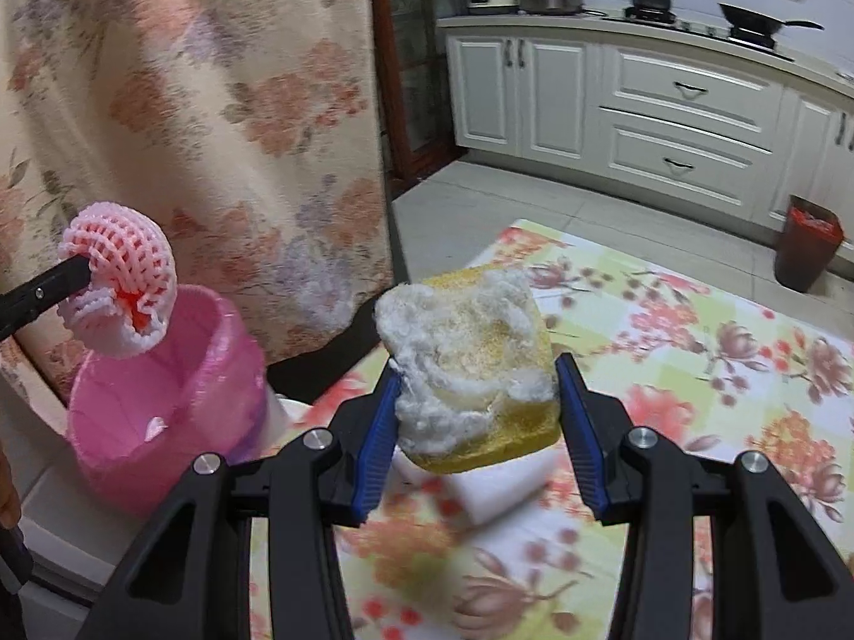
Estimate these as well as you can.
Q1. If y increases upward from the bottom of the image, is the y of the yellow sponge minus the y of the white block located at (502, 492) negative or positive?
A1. positive

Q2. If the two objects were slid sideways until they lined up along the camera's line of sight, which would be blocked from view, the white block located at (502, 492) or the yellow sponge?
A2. the white block

